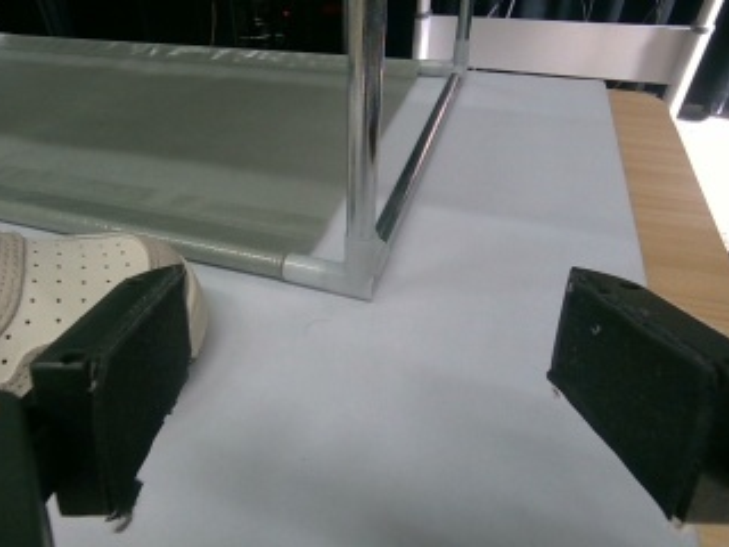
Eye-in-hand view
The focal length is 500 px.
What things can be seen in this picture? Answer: A pale perforated shoe, a metal-framed rack with a fabric shelf, a table with a white covering, and two dark gripper jaws.
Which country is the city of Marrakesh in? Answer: Marrakesh is in Morocco.
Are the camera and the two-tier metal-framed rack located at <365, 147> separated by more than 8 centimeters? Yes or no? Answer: yes
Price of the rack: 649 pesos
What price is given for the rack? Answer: 649 pesos
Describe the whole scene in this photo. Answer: Two dark gripper jaws reach over a table with a white covering and a bare wood-grain edge on the right. A pale shoe with small holes is partly in view by the left jaw. Behind it stands a metal-framed rack with a grey-green fabric shelf.
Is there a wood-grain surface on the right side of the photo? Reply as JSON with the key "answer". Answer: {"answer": "yes"}
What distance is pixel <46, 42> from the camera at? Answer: 45.6 centimeters
